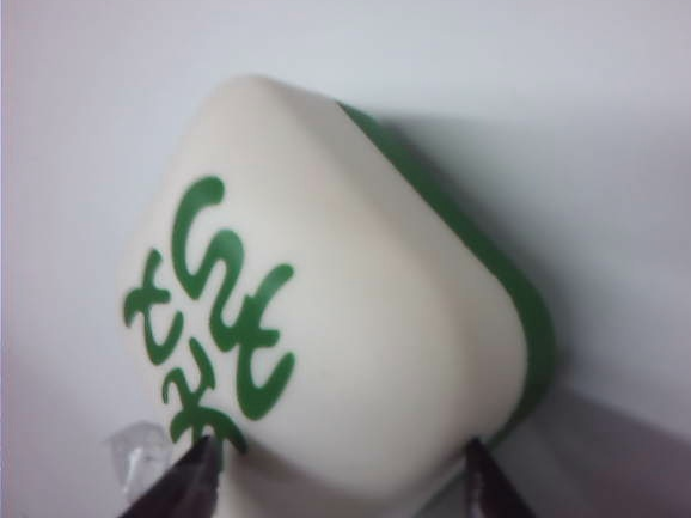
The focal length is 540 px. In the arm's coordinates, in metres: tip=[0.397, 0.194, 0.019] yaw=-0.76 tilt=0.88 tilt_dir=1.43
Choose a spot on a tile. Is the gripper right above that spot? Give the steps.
Tile: pixel (359, 303)
Spot straight below the gripper: (338, 440)
Error right in the image ≈ 0.003 m
Error up in the image ≈ 0.023 m
Image right, in the arm's axes = (cos(yaw), sin(yaw)) = (cos(-0.76), sin(-0.76)) = (0.725, -0.689)
Image up, in the arm's axes = (-sin(yaw), cos(yaw)) = (0.689, 0.725)
Move = error right × image right + error up × image up = 0.003 × (0.725, -0.689) + 0.023 × (0.689, 0.725) = (0.018, 0.015) m
Goal = tip + move = (0.397, 0.194) + (0.018, 0.015) = (0.415, 0.209) m
Distance to move = √(0.018² + 0.015²) = 0.023 m
Lined up (within 0.02 m)? 0.023 ≥ 0.02, so no
